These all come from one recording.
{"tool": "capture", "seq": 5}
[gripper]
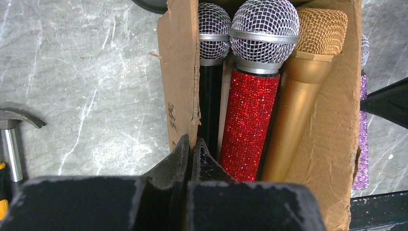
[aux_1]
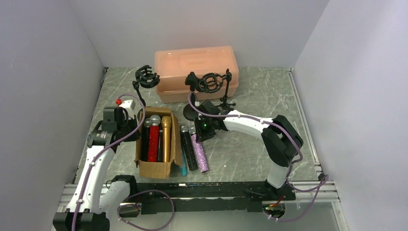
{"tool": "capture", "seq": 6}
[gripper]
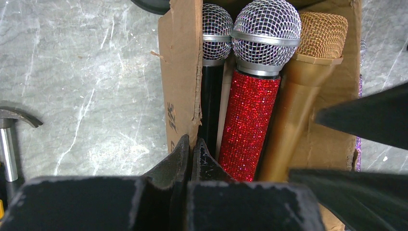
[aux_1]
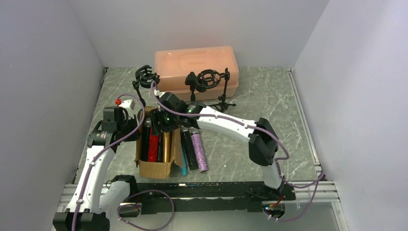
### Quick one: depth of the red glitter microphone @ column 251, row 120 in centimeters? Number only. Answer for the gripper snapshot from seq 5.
16.9

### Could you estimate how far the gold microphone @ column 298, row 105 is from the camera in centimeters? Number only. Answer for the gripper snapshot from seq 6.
19.2

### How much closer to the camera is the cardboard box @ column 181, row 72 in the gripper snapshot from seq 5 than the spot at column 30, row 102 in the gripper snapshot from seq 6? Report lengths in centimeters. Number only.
9.9

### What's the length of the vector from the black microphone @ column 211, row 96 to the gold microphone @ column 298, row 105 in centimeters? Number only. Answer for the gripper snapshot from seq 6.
8.2

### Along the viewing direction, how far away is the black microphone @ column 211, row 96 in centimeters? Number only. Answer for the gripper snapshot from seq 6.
18.4

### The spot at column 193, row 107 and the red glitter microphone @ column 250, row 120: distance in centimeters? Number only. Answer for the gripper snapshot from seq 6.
6.8

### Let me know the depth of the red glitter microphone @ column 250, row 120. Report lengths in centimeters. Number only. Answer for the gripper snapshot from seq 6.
17.2

